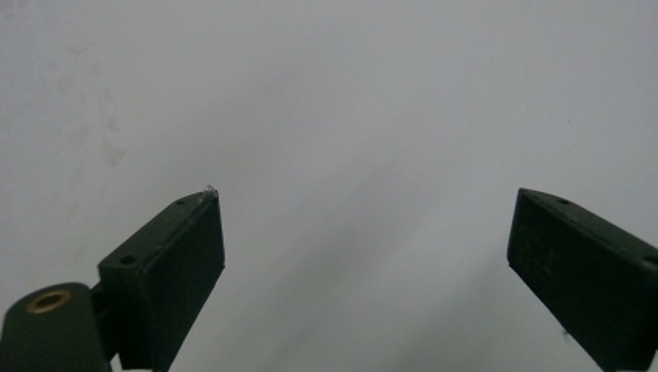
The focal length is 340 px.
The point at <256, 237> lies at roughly 17 cm from the camera.
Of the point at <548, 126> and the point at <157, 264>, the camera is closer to the point at <157, 264>.
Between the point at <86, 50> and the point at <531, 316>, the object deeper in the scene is the point at <86, 50>.
